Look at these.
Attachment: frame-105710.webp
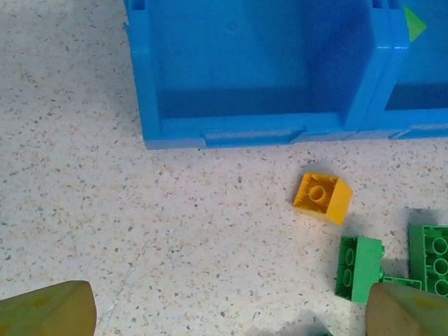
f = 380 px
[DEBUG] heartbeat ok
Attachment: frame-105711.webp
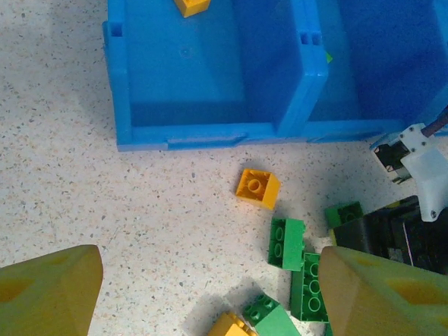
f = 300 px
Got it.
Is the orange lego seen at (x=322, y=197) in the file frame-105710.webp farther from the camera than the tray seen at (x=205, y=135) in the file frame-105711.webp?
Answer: Yes.
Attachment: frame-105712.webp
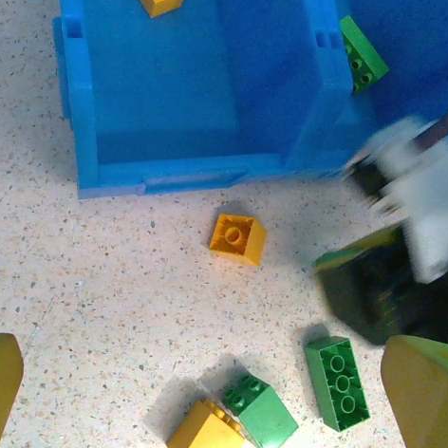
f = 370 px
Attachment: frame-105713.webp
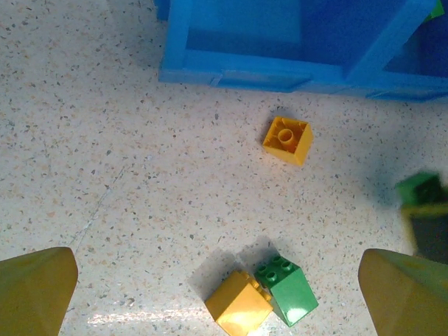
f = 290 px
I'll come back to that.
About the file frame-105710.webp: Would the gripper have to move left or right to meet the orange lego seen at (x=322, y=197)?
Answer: right
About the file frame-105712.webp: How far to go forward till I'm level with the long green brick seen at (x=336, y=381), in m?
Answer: 0.13
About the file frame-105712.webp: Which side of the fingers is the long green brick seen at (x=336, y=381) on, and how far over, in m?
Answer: right 0.11
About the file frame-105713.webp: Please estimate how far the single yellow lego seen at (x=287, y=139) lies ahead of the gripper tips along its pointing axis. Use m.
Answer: 0.17
